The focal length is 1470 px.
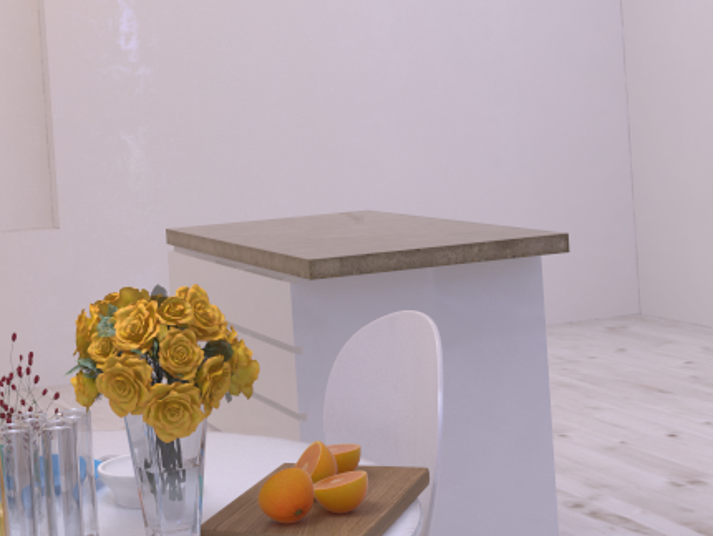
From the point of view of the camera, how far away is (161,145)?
664cm

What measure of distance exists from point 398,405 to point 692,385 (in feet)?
11.9

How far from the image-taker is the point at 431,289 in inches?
139

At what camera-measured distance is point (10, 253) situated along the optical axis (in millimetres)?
6407

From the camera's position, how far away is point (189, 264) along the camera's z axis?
13.6 ft

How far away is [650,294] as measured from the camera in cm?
760

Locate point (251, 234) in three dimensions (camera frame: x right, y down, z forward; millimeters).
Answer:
(-285, -89, 3975)

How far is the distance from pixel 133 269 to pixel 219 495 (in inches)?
179

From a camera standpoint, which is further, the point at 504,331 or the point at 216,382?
the point at 504,331

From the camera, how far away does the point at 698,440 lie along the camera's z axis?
501cm

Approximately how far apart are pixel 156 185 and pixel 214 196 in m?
0.28

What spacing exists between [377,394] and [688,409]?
320 centimetres

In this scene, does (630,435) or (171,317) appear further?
(630,435)

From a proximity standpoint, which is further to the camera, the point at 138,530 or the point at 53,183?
the point at 53,183

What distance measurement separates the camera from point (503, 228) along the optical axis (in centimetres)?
374

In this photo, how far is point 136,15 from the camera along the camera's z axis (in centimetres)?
654

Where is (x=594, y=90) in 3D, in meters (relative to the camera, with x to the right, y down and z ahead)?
(1.19, -0.90, 7.50)

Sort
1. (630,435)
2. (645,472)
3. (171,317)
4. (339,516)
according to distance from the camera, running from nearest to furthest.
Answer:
(171,317), (339,516), (645,472), (630,435)

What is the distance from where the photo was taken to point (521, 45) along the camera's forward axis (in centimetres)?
732

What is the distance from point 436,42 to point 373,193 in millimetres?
800

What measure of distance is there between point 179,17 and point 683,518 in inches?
137

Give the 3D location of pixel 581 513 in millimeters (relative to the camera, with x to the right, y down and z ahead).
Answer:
(615, 674, 4243)

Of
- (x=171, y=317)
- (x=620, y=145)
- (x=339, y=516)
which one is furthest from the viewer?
(x=620, y=145)
